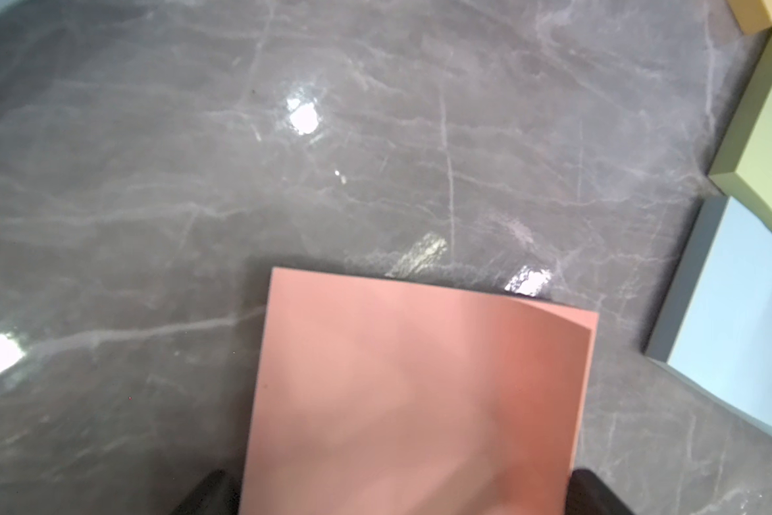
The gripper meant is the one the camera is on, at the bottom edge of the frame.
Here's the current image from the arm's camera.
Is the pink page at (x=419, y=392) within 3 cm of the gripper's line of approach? Yes
